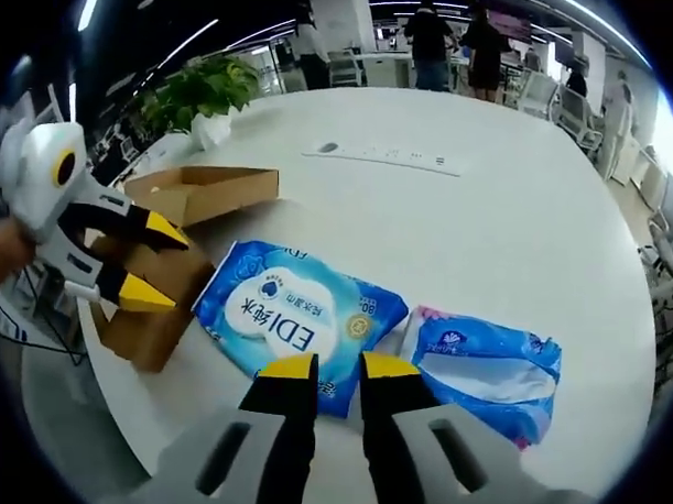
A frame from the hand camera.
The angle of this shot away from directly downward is 40 degrees.
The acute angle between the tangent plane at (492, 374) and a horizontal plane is 7 degrees.
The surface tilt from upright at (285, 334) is 85 degrees.
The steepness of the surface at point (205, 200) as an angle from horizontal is 80 degrees.
